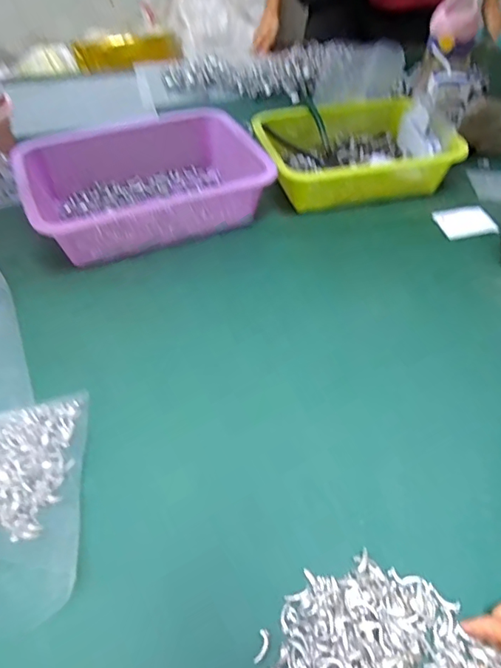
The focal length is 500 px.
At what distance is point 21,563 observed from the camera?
0.373 meters

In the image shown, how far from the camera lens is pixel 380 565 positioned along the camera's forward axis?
370 mm

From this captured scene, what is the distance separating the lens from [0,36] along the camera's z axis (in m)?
1.740

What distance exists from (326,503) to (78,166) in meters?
0.560

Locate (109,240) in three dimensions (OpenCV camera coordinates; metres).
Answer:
(-0.173, -0.115, 0.619)

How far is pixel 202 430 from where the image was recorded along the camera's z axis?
1.513ft

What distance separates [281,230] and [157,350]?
25.6 centimetres

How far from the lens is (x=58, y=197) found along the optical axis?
0.698 m

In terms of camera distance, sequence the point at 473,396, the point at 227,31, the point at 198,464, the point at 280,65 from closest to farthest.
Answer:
the point at 198,464 < the point at 473,396 < the point at 280,65 < the point at 227,31

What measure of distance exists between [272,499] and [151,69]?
3.115 ft

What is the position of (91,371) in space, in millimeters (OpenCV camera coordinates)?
(-161, 38, 511)

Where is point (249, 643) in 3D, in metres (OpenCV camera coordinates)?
(-0.001, 0.208, 0.338)

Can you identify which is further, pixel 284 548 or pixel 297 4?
pixel 297 4

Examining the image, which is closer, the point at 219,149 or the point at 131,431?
the point at 131,431

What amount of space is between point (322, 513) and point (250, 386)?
0.146 meters

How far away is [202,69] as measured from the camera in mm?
1018

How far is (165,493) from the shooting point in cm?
41.2

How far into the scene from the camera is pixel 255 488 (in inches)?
16.60

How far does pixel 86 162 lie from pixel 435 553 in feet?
2.094

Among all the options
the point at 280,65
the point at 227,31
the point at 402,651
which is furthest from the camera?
the point at 227,31

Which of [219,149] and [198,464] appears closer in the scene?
[198,464]

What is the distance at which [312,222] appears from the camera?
0.691 m

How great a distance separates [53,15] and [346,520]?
2016mm
